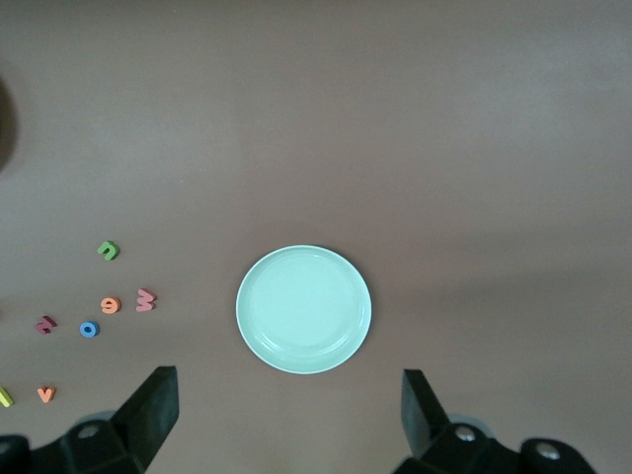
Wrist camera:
What's the z-distance of the empty green plate @ (x=304, y=309) from the camera? Roughly is fine.
Answer: It's 58 cm away.
Give me the range from the camera to the brown bench @ (x=444, y=128). Roughly is fine.
Answer: 53 cm.
Work out how far the spot at (x=331, y=263) is from the camera's viewpoint. Roughly is fine.
Answer: Roughly 56 cm.
Are the camera and the spot at (x=7, y=243) separated by more than 77 cm? (Y/N)
Answer: N
Quick one: the spot at (x=138, y=402) nearer the lens than the spot at (x=56, y=58)? (Y/N)
Answer: Y
Estimate depth: the spot at (x=245, y=130). Roughly is fine.
Answer: About 54 cm from the camera.
